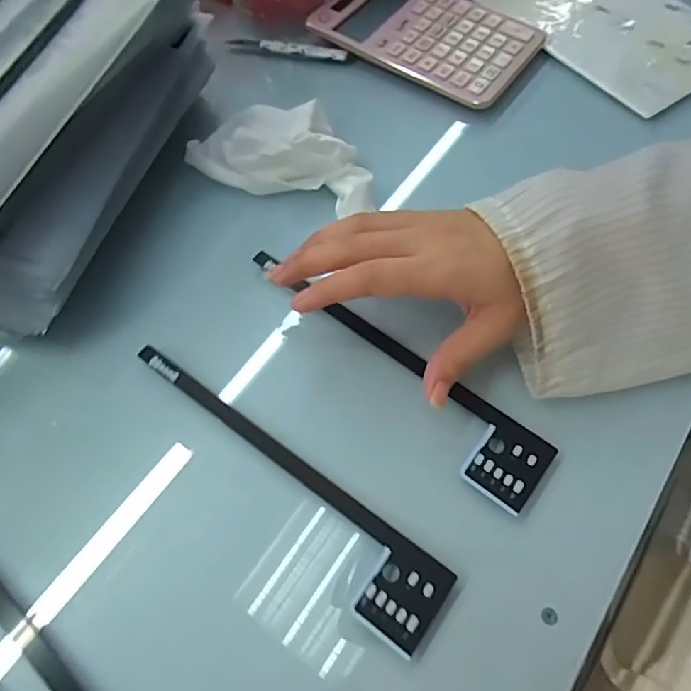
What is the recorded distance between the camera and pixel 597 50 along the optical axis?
1.419 ft

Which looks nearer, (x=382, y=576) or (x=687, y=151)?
(x=382, y=576)

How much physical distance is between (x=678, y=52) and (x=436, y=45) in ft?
0.633

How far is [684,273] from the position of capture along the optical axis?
276 millimetres

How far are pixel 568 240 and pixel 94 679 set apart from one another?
315 millimetres

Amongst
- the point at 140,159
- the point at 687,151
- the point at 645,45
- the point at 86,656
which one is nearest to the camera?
the point at 86,656

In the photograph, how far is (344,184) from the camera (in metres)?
0.371

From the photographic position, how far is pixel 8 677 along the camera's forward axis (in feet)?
0.816

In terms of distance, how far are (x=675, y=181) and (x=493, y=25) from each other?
24.0 centimetres

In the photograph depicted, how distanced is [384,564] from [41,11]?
36.9 cm

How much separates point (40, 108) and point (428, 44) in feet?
0.979

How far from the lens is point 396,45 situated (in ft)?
1.410

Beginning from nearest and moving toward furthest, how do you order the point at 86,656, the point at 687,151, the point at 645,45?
1. the point at 86,656
2. the point at 687,151
3. the point at 645,45

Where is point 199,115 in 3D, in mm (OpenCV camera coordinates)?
(-118, -185, 425)

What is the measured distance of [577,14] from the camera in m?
0.450

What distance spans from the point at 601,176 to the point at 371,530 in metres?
0.224

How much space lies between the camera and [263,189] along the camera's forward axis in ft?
1.238

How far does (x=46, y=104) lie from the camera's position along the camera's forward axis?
0.936ft

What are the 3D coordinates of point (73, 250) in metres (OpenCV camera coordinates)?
(-0.166, -0.058, 0.321)

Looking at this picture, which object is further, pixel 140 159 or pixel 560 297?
pixel 140 159

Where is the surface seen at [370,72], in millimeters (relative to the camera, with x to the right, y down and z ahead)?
(21, -228, 441)

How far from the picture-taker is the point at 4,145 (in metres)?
0.271

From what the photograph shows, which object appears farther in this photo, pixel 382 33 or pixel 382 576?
pixel 382 33
